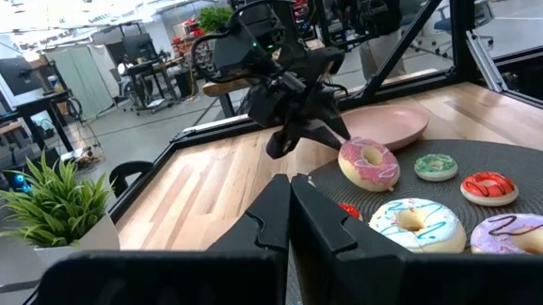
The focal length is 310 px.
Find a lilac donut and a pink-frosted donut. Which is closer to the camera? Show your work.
Lilac donut: pixel (520, 232), depth ≈ 24.7 cm
Pink-frosted donut: pixel (368, 163), depth ≈ 39.8 cm
Comparison: 24.7 < 39.8
Answer: lilac donut
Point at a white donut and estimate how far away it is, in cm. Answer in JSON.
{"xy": [414, 220], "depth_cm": 30.0}
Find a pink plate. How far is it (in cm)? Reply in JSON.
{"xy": [392, 124], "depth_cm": 56.2}
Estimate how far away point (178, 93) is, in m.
4.664
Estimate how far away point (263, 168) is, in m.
0.577
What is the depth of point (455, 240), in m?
0.263
